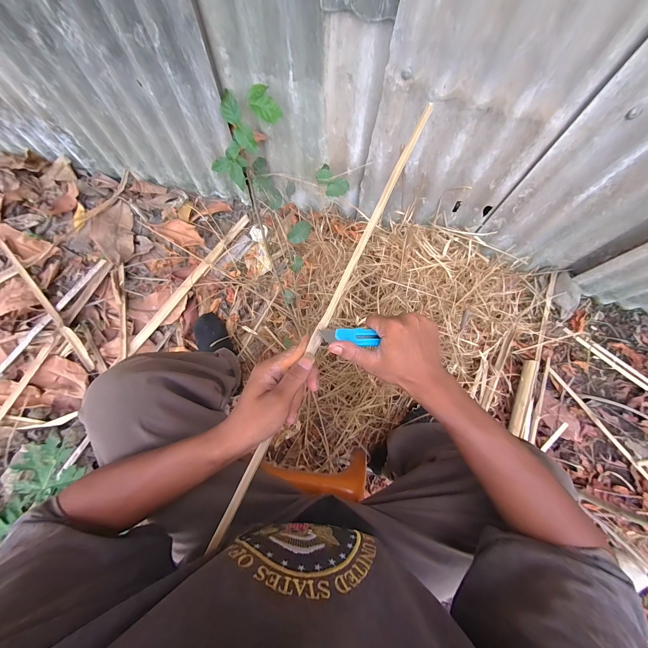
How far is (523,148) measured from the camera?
1.870ft

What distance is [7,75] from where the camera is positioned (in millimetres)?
708

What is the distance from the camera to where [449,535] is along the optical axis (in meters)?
0.384

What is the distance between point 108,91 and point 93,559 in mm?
936

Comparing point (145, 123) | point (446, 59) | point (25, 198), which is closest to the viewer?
point (446, 59)

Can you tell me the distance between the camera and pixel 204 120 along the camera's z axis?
0.678 metres

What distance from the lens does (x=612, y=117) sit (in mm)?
474

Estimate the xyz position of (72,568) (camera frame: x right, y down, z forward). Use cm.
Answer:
(-21.9, 21.2, 23.9)

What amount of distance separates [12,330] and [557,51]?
56.34 inches

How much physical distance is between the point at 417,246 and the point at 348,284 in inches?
8.25

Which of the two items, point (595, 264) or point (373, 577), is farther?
point (595, 264)

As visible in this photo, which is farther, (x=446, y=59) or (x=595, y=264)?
(x=595, y=264)

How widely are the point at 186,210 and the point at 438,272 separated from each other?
0.807 metres

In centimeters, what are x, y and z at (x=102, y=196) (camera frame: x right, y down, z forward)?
(-76.1, -44.2, 94.5)

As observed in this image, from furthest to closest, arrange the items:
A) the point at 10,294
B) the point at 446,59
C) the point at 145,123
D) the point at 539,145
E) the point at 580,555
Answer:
the point at 10,294, the point at 145,123, the point at 539,145, the point at 446,59, the point at 580,555

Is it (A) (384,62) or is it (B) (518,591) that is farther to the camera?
(A) (384,62)

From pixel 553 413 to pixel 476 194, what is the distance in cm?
64.9

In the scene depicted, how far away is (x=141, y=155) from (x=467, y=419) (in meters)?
1.096

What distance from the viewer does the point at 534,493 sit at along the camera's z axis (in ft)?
0.936

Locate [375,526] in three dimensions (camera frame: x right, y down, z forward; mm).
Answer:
(81, 319, 435)

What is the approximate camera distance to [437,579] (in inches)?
14.78

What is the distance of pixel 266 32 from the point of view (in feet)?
1.709

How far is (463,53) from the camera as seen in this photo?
46.8 centimetres
